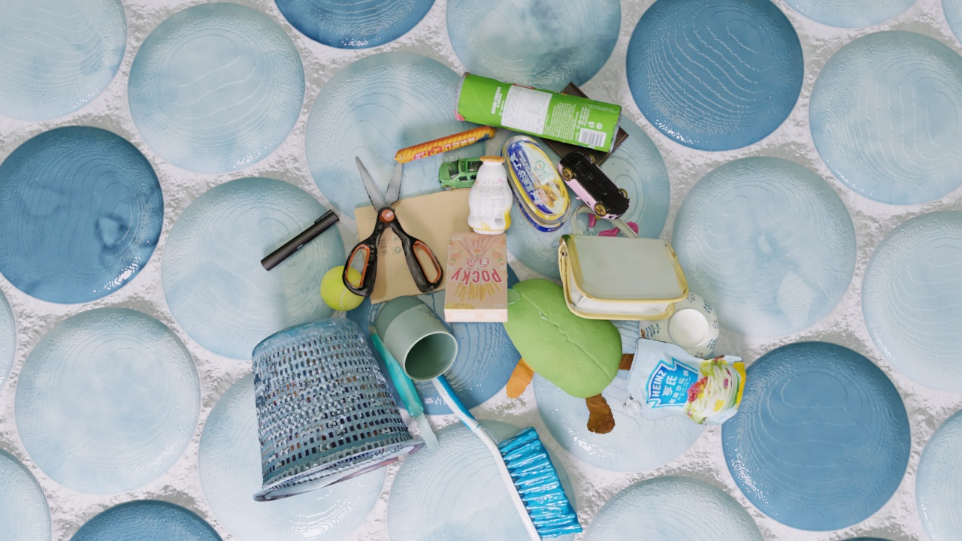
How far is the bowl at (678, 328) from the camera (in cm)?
98.9
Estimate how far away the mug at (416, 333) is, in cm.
97.2
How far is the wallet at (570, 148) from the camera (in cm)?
103.7
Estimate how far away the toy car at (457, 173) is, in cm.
102.0
